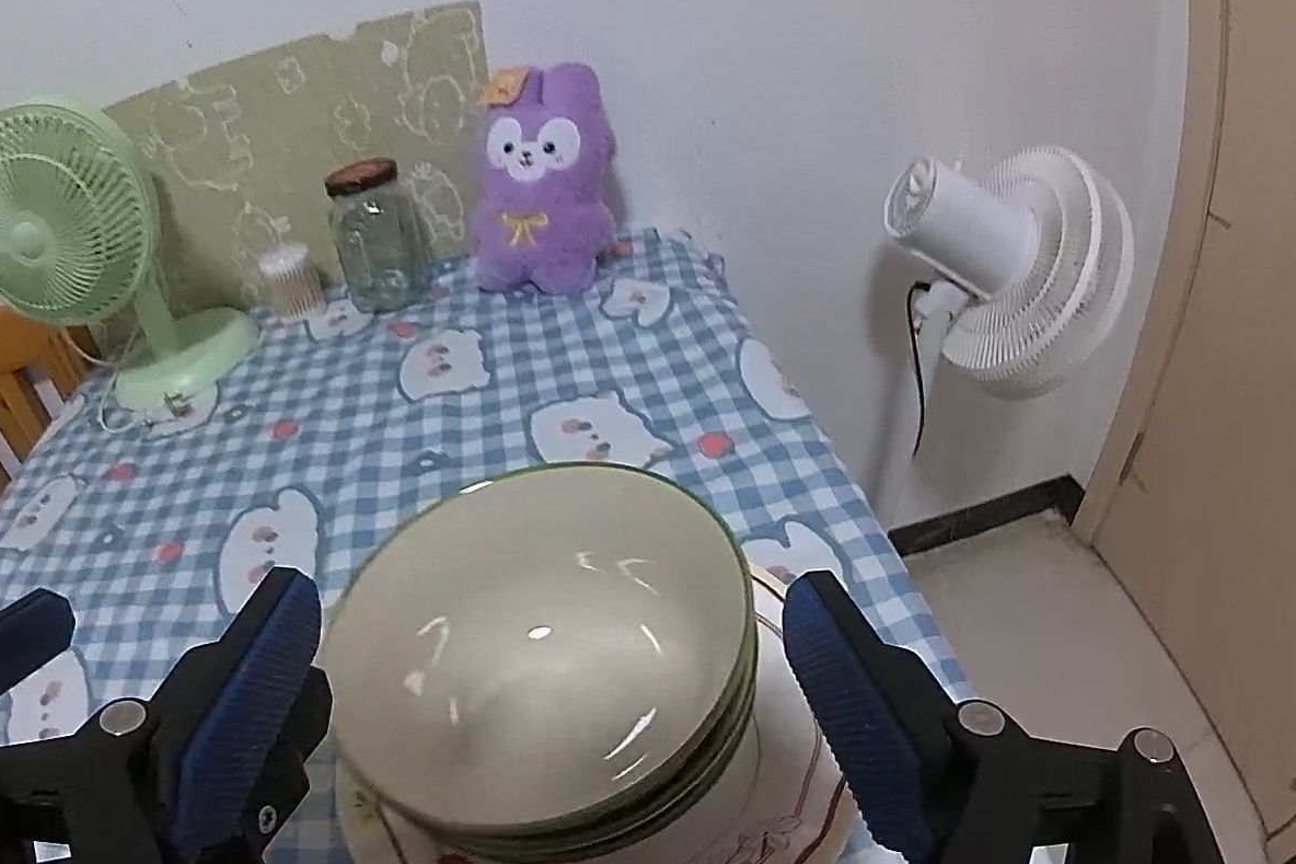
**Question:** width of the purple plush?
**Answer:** Approx. 11.4 centimetres

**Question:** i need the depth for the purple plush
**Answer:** Approx. 59.6 centimetres

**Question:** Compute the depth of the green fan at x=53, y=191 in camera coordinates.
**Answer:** Approx. 41.1 centimetres

